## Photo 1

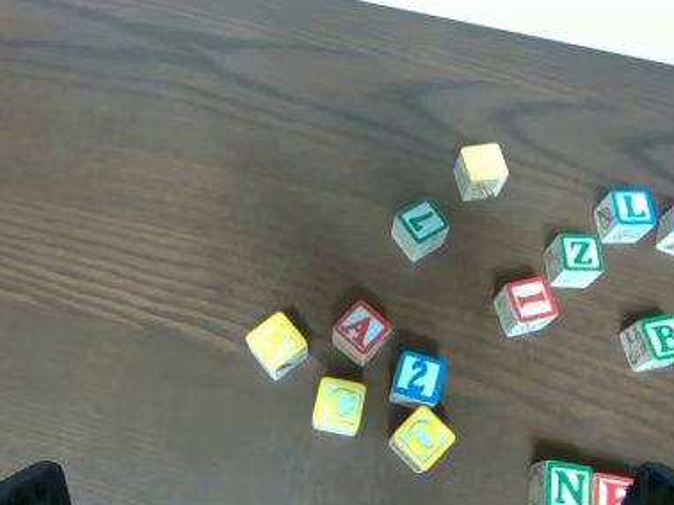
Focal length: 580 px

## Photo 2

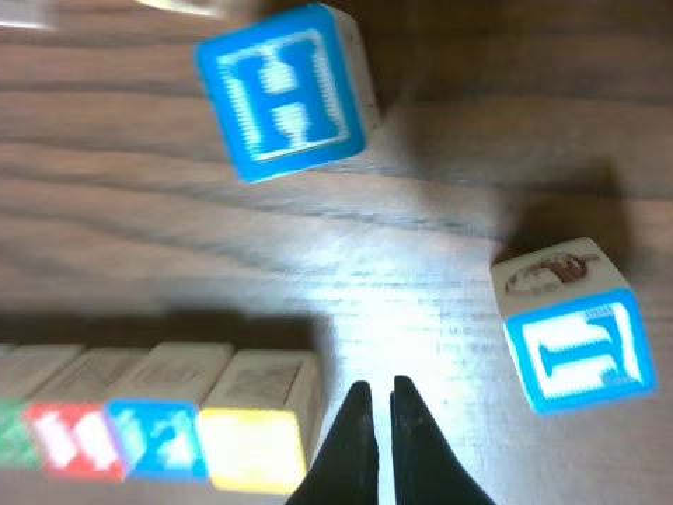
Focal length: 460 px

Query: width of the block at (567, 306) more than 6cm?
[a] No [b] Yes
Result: a
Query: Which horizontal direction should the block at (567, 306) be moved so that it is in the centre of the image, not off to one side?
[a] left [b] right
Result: a
